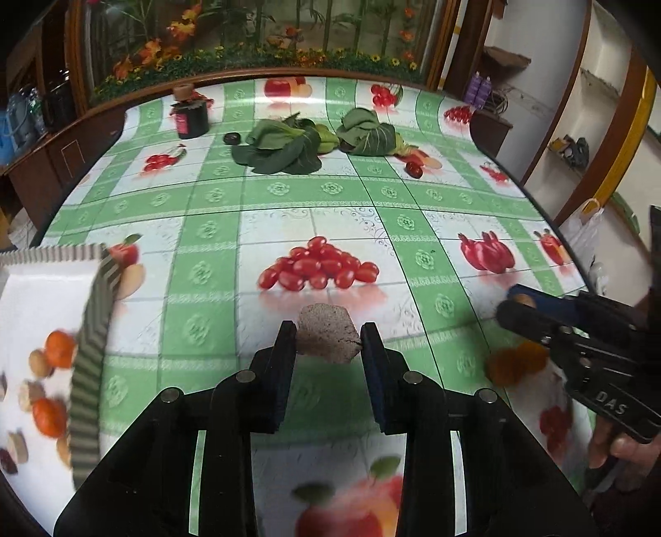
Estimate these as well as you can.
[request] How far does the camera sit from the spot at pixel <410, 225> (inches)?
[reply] About 10.1 inches
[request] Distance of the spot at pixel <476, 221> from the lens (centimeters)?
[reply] About 28.8 centimeters
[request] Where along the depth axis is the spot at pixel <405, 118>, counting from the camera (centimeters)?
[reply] About 45.3 centimeters
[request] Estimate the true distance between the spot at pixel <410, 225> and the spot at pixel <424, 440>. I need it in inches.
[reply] About 9.1 inches
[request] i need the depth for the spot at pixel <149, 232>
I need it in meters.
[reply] About 0.207 meters
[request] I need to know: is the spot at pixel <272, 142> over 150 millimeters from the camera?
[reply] Yes
